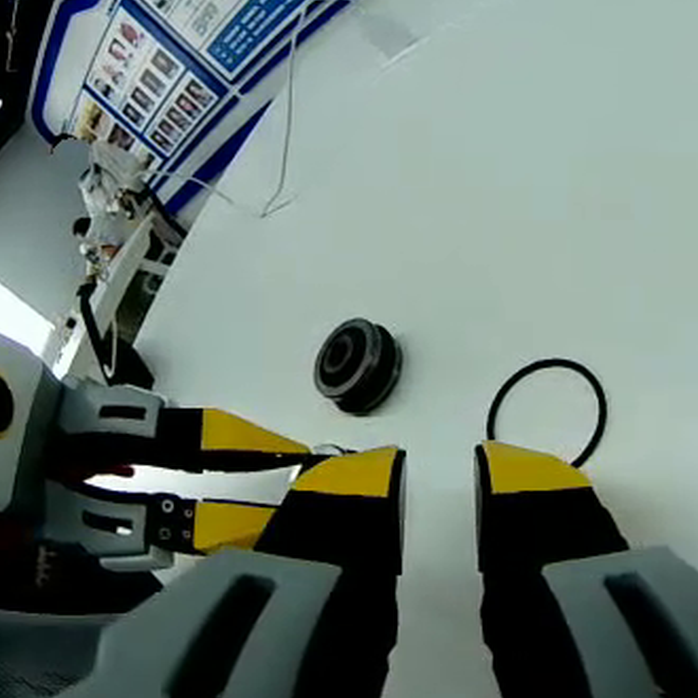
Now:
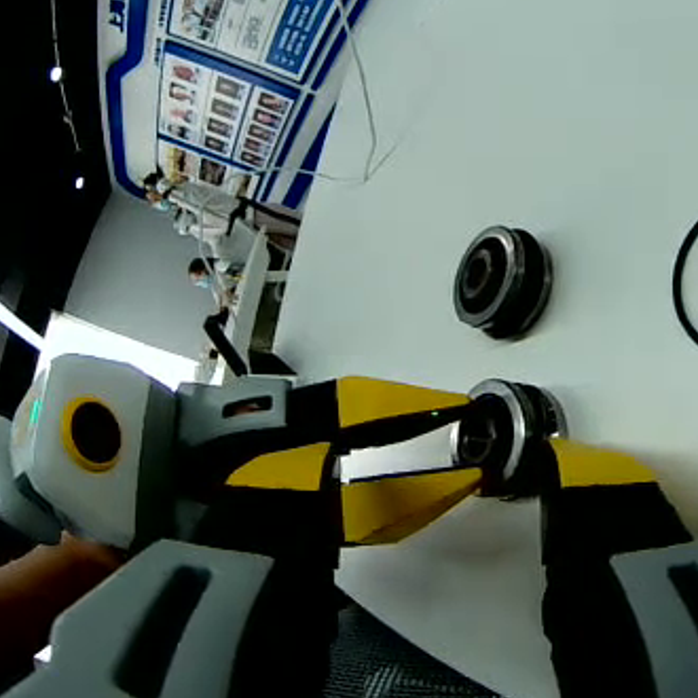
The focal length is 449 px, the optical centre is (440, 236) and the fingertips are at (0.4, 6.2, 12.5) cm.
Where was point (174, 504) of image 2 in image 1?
[43, 481]
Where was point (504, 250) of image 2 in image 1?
[365, 342]
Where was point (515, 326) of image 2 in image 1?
[360, 405]
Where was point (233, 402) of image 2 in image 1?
[111, 405]
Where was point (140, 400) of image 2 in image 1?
[33, 383]
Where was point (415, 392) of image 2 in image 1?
[265, 435]
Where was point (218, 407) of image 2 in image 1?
[97, 405]
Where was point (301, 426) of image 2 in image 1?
[166, 440]
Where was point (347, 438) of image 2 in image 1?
[203, 460]
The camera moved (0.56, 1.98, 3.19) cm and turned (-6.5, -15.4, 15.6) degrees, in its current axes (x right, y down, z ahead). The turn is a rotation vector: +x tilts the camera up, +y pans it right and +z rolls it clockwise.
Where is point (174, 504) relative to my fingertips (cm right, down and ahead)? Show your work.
In image 1: (43, 481)
Lens distortion: too large to triangulate
Depth ≈ 13.6 cm
Right of the camera ≈ -10.9 cm
Down from the camera ≈ 11.0 cm
From the fingertips = (right, down, depth) - fingertips = (-10.9, 11.0, 13.6) - (0.4, 6.2, 12.5) = (-11.3, 4.8, 1.1) cm
Between the fingers? no
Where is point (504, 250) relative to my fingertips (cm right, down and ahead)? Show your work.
In image 1: (365, 342)
Lens distortion: too large to triangulate
Depth ≈ 16.9 cm
Right of the camera = (x - centre x) * depth / focal length = (504 - 440) * 16.9 / 449 = 2.4 cm
Down from the camera = (y - centre y) * depth / focal length = (250 - 236) * 16.9 / 449 = 0.5 cm
From the fingertips = (right, down, depth) - fingertips = (2.4, 0.5, 16.9) - (0.4, 6.2, 12.5) = (2.0, -5.7, 4.4) cm
Between the fingers? no
